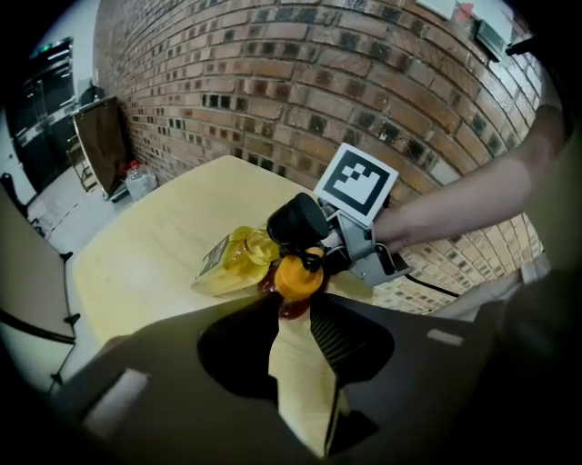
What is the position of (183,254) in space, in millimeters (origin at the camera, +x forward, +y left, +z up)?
(208, 199, -47)

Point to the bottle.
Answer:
[234, 262]

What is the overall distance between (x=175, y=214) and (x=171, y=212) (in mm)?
13

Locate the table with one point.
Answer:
(136, 272)

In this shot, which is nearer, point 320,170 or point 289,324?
point 289,324

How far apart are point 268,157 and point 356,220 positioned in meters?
0.414

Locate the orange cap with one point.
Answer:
(296, 277)

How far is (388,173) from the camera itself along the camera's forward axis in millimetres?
112

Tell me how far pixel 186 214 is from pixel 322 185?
0.295 metres

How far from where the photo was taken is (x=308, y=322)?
197 mm

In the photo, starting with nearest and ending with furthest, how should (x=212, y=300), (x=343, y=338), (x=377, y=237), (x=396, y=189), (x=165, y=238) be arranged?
(x=343, y=338), (x=377, y=237), (x=212, y=300), (x=165, y=238), (x=396, y=189)

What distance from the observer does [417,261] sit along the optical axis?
444 mm

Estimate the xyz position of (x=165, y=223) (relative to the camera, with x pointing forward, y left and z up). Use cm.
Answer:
(23.0, 27.3, 1.1)

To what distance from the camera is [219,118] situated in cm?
38.7

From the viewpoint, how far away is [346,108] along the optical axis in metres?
0.259

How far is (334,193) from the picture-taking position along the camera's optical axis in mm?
130

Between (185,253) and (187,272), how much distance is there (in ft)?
0.127

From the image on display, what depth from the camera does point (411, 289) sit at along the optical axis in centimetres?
55.4

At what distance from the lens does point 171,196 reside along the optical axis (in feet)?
0.907

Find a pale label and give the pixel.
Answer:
(215,262)

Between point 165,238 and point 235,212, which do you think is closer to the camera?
point 165,238
